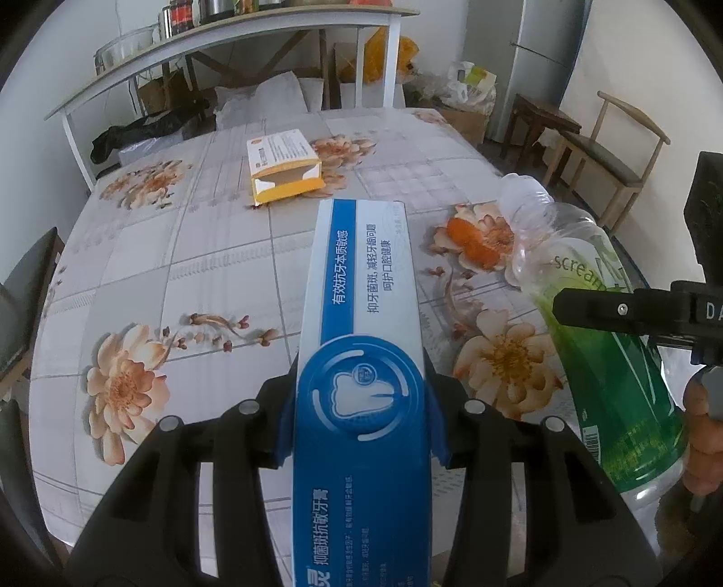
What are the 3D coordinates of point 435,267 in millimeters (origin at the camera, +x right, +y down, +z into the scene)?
(56, -16, 213)

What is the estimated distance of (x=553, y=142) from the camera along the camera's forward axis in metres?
1.004

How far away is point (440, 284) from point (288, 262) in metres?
0.117

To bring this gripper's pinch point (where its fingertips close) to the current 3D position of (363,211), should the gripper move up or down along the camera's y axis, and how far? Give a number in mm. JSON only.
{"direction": "up", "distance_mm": 75}

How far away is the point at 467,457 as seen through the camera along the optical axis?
0.064 metres

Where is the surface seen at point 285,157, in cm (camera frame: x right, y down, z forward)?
(-8.1, -13.7, 26.0)

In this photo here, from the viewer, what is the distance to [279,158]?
258mm

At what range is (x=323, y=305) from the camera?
109 mm

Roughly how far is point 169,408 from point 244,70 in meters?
1.941

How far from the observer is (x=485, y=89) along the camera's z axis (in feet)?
4.111

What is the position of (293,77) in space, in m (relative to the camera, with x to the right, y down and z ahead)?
(-0.319, -0.960, 0.972)

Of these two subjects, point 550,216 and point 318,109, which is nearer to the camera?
point 550,216

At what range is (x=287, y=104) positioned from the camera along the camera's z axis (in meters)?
1.022

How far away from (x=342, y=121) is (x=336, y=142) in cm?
9.7

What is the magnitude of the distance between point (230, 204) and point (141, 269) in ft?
0.380

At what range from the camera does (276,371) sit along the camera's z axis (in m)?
0.156

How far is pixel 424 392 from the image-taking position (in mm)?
92

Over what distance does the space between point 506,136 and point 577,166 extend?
47.9cm

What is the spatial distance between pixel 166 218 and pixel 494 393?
0.350 m

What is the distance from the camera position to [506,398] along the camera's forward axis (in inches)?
5.82

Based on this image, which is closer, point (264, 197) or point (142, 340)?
point (142, 340)

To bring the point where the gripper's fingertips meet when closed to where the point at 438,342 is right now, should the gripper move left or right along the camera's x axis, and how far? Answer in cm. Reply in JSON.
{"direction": "right", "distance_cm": 4.9}

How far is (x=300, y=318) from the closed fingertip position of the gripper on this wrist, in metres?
0.066

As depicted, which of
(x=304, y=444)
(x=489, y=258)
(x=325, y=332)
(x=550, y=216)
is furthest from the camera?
(x=489, y=258)

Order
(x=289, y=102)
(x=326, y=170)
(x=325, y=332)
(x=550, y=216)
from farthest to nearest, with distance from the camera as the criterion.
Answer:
(x=289, y=102), (x=326, y=170), (x=550, y=216), (x=325, y=332)

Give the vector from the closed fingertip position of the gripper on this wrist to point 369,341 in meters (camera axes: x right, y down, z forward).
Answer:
(0.003, -0.015, -0.031)

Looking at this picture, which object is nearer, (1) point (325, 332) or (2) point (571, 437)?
(2) point (571, 437)
